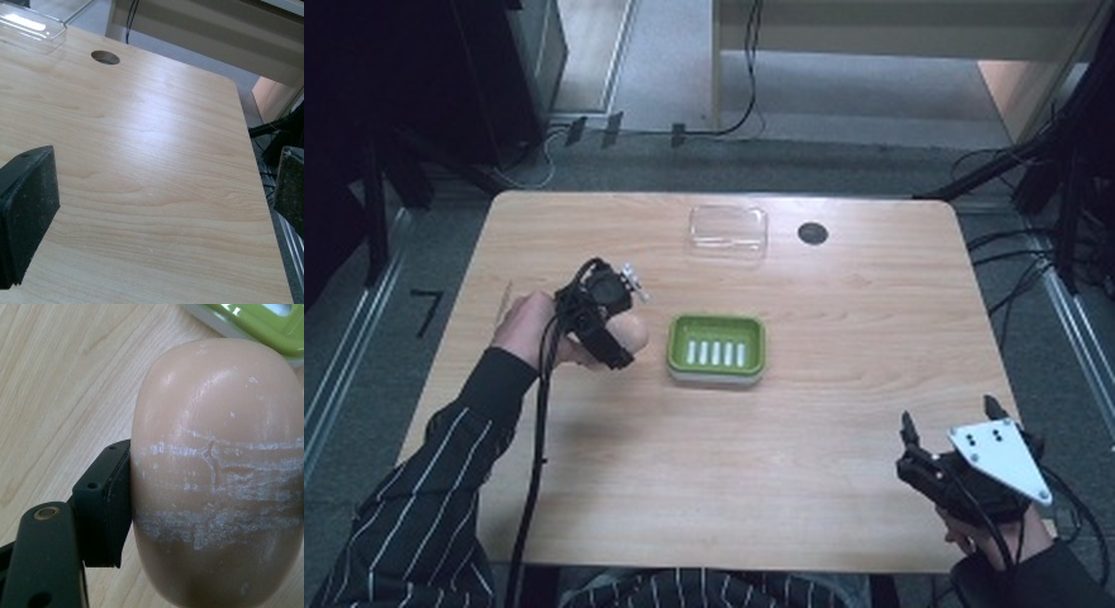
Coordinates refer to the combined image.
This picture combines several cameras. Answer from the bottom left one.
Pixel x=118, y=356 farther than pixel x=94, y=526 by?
Pixel x=118, y=356 is 10.7 cm farther back.
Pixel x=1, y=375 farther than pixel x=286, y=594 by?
Pixel x=1, y=375 is 3.1 cm farther back.
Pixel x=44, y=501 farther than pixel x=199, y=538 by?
Pixel x=44, y=501 is 12.3 cm farther back.
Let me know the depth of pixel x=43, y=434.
Its depth is about 19.4 cm.
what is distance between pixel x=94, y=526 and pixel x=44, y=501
Around 13.9 cm, point to point.
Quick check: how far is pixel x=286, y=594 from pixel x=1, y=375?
Just about 23.5 cm.
